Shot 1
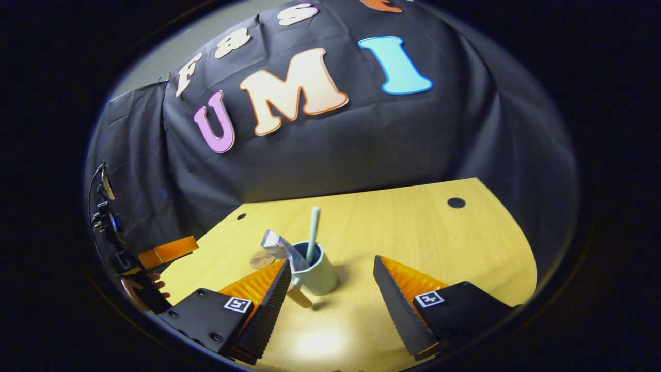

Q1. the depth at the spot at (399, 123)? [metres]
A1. roughly 0.460 metres

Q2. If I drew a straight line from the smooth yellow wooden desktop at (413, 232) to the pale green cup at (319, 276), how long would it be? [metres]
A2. roughly 0.226 metres

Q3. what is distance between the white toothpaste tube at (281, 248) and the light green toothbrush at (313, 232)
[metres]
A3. roughly 0.065 metres

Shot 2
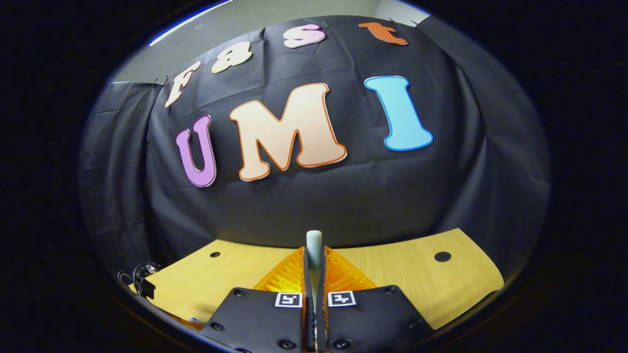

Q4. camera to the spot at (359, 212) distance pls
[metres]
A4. roughly 0.485 metres

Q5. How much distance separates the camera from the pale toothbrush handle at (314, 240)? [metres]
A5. roughly 0.133 metres

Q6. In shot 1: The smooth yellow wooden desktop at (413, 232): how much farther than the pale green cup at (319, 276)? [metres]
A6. roughly 0.100 metres

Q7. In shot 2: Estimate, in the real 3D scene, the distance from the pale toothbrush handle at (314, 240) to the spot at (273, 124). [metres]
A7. roughly 0.465 metres

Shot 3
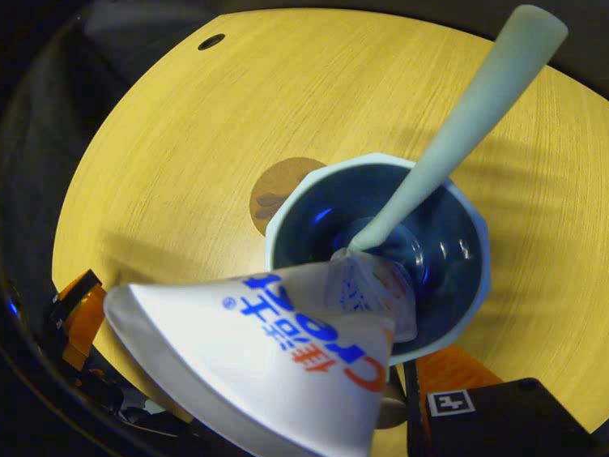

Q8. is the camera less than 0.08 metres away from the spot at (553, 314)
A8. no

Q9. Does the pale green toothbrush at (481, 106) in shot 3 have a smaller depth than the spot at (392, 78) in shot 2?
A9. yes

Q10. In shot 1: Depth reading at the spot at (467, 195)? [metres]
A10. roughly 0.352 metres

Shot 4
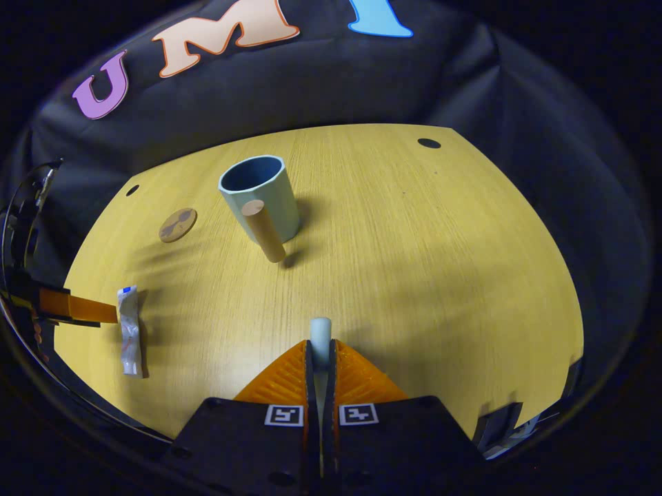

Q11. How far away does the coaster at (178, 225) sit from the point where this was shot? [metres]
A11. roughly 0.321 metres

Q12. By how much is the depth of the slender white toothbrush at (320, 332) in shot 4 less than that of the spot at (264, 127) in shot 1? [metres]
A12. 0.426 metres

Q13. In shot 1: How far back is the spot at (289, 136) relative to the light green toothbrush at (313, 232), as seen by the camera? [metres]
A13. roughly 0.328 metres

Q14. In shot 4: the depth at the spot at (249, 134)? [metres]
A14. roughly 0.537 metres

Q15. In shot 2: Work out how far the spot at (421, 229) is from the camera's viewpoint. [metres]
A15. roughly 0.447 metres

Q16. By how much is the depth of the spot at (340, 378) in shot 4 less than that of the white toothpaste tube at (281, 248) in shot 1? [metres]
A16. 0.096 metres

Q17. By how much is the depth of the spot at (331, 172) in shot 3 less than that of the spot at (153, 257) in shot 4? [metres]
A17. 0.203 metres

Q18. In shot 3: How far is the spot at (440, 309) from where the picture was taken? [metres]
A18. roughly 0.086 metres

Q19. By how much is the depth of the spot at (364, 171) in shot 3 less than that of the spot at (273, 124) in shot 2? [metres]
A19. 0.407 metres

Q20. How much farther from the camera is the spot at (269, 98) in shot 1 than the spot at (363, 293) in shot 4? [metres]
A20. 0.277 metres

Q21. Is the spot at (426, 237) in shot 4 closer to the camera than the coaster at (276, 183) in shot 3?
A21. no

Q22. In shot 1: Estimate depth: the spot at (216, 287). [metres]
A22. roughly 0.273 metres

